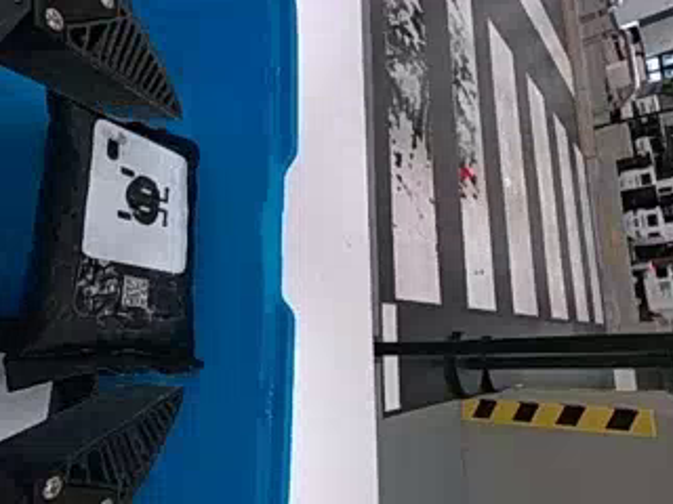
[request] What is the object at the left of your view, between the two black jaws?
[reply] A black package with a white label
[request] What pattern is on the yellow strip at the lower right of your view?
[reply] Black slanted stripes
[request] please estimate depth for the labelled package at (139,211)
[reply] About 0.7 feet.
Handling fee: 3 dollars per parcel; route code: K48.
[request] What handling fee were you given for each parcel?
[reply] 3 dollars
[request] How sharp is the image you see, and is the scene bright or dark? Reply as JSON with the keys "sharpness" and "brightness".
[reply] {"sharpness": "slightly blurry", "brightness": "bright"}
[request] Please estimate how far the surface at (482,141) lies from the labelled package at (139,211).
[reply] About 9.8 feet.
